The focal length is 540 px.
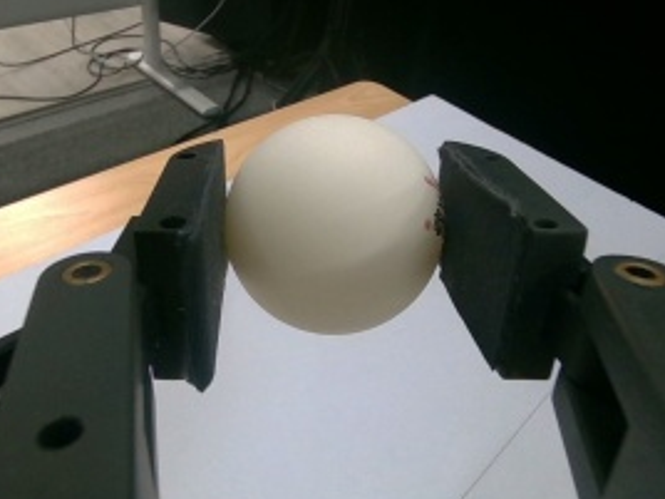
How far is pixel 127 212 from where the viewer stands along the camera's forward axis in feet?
1.50

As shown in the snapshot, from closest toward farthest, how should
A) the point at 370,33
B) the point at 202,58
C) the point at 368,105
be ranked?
the point at 368,105 < the point at 370,33 < the point at 202,58

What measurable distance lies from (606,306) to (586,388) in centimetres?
1.5

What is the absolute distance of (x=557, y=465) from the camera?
330 mm

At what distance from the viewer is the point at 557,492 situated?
1.040 feet

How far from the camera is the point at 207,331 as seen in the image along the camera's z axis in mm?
88

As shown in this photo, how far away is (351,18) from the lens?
1.53 m

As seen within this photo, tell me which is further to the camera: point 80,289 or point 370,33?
point 370,33

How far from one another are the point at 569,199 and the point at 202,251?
1.739 feet

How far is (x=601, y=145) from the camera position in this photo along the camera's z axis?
1214 millimetres

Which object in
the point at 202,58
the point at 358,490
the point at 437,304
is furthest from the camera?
the point at 202,58

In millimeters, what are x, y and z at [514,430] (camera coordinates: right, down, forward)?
(112, 111, 342)

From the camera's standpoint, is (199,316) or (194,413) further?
(194,413)

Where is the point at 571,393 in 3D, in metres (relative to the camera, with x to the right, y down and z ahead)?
(0.035, 0.021, 0.083)

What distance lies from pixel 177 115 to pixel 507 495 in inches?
68.17

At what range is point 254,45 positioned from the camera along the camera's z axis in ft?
6.22

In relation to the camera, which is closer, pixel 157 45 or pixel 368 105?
pixel 368 105

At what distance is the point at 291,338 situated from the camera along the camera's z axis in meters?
0.36

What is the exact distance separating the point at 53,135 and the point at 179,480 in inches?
63.56

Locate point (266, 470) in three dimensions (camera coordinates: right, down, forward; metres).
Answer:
(-0.036, 0.120, 0.293)

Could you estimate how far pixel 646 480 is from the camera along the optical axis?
0.06m

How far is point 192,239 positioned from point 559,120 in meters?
1.34

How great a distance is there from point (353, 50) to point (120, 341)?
5.461 feet
